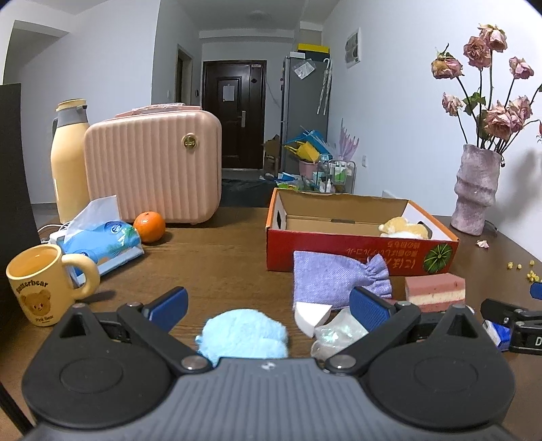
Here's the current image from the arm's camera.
Relative to the camera, the spot at (199, 41) sits at a depth of 3.54 m.
The estimated depth of the spot at (284, 190) from the camera is 0.56 m.
The depth at the spot at (348, 91) is 2.09 m.
From the lens, the spot at (202, 183) is about 0.48 m away.
